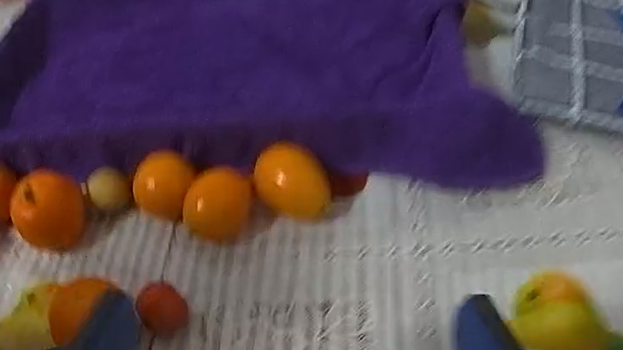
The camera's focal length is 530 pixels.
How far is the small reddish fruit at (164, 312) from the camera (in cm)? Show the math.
True span ≈ 2.5 cm
Endpoints: (146, 285), (177, 332)
Span in the image = sqrt((177 - 146)^2 + (332 - 285)^2) = 56 px
Distance from the camera = focal length * true span / span in the image = 530 * 2.5 / 56 = 23.7 cm
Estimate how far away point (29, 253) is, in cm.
26.5
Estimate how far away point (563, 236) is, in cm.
22.9
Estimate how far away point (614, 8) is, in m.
0.312
